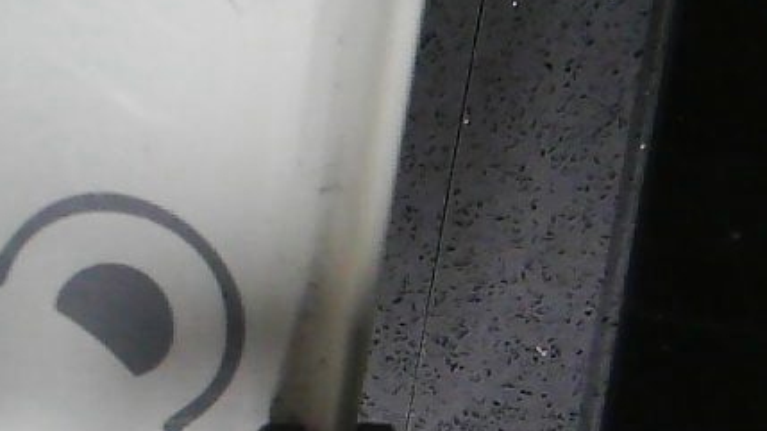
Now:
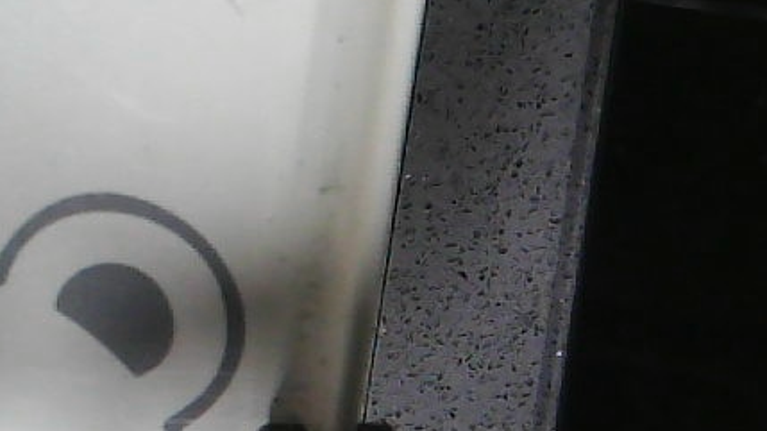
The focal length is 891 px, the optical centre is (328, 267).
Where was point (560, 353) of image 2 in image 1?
[640, 153]
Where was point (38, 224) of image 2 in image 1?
moved
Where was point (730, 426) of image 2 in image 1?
out of view
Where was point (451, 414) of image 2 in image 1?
[530, 213]
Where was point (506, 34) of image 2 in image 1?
out of view
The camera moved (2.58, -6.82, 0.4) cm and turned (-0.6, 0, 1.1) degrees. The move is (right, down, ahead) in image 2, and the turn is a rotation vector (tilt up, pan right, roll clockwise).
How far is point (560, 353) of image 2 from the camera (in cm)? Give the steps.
In image 1: (640, 153)
Lens distortion: small
Without the rotation = (640, 153) rotated by (0.6, 0, -1.1) degrees = (638, 138)
Disparity in y = 138 - 353 = -215 px
Pixels from centre = 138 - 267 = -129 px
Depth = (focal length · move down - pixels from centre · move ahead) / disparity = (891 · (-6.82) - (-129) · 0.4) / (-215) = (-6076.62 - (-51.6)) / (-215) = -6025.02 / (-215) = 28.0 cm
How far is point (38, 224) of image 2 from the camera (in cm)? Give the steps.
In image 1: it moved, so can't triangulate
Depth ≈ 14.0 cm
